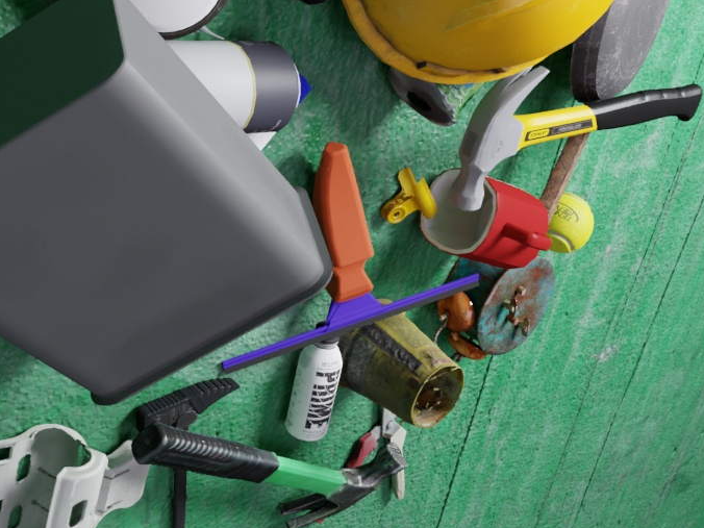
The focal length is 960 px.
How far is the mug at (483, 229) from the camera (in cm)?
90.8
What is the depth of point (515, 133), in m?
0.869
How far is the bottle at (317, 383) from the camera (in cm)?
88.8
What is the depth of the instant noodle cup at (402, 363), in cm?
91.0
